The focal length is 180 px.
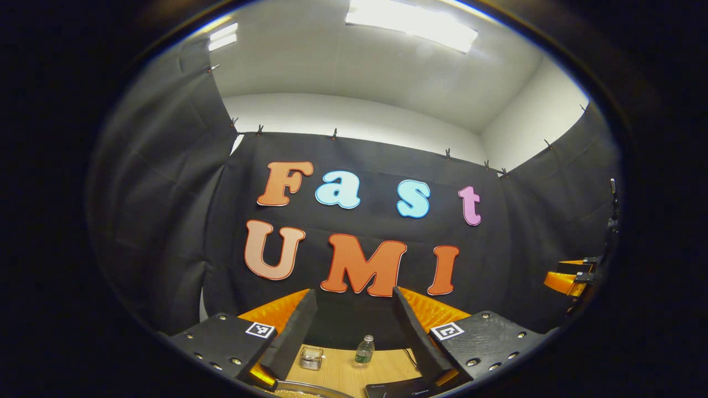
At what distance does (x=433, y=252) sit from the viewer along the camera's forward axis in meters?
0.717

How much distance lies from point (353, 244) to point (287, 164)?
0.577 meters

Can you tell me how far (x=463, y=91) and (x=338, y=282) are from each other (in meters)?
2.253

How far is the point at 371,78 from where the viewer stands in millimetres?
1432

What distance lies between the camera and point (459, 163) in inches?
38.61

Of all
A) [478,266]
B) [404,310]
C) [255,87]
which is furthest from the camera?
[255,87]

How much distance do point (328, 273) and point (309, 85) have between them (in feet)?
7.027

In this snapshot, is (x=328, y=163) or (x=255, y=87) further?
(x=255, y=87)

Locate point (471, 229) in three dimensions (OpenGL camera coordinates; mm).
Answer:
(636, -178, -781)

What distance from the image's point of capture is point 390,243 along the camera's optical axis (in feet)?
2.389

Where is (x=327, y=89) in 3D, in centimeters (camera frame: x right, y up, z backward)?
(-30.9, 148.5, -166.2)

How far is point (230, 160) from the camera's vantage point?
82.4cm

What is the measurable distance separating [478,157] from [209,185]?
8.218 feet

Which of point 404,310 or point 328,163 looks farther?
point 328,163

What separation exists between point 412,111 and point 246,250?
2198 millimetres

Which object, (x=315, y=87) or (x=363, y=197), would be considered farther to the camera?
(x=315, y=87)

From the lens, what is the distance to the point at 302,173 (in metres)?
0.864

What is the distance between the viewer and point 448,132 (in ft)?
5.669

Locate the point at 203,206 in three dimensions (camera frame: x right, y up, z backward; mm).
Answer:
(-754, -33, -635)

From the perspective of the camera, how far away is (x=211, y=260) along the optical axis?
1.943 ft

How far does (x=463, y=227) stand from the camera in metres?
0.782

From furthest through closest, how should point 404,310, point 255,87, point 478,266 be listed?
point 255,87, point 478,266, point 404,310

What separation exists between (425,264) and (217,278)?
99.0 cm
